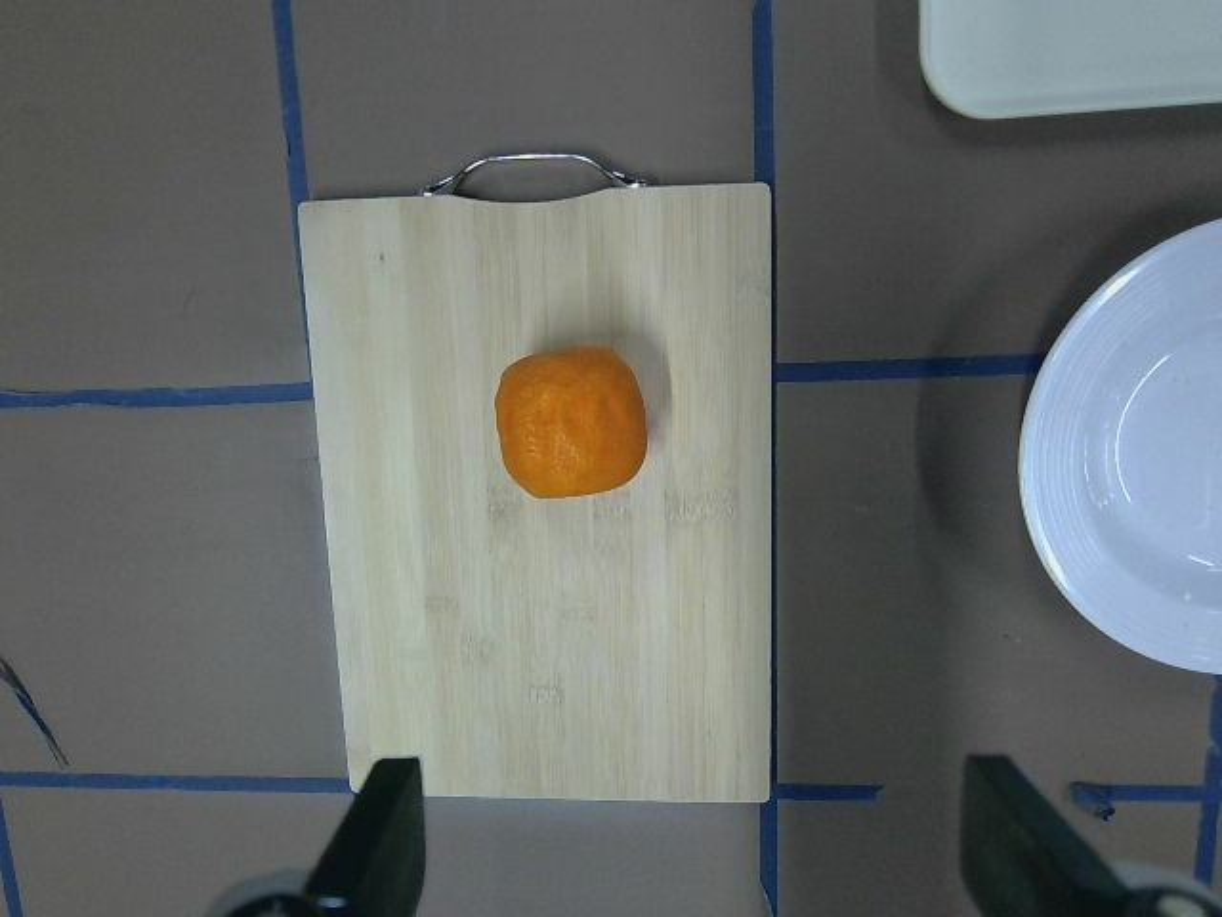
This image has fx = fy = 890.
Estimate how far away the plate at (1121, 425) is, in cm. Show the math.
Actual size ≈ 18.1 cm
Opposite edges: (1120, 272), (1120, 640)
Apparent size = 640 − 272 = 368 px
Depth = focal length × actual size / apparent size = 890 × 18.1 / 368 = 43.8 cm
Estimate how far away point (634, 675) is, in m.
0.49
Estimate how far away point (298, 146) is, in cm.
46.0
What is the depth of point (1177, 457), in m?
0.45
